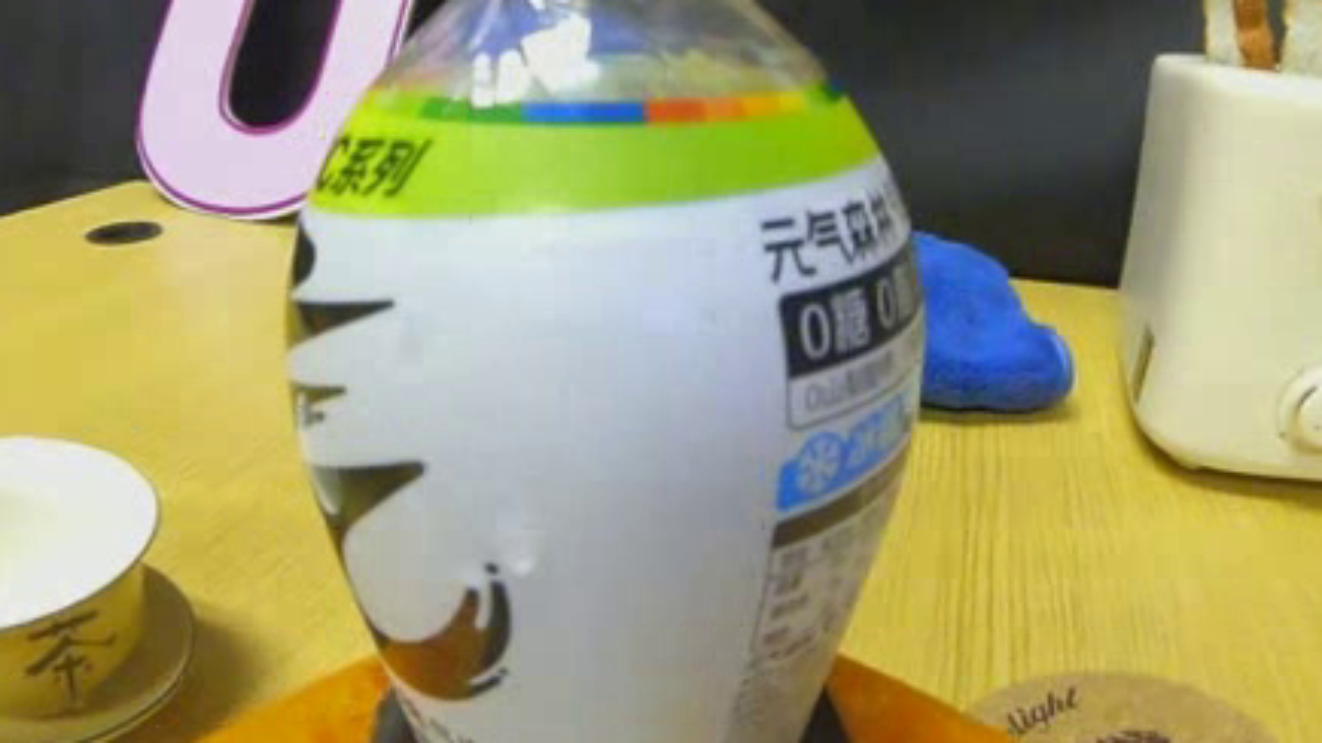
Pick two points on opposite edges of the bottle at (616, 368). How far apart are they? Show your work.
Physical span ~ 5.5 cm
Opposite edges: (290, 368), (918, 368)
Span in pixels = 918 - 290 = 628 px
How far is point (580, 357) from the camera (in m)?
0.07
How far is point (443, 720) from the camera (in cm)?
9.1
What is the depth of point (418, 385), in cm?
7.6
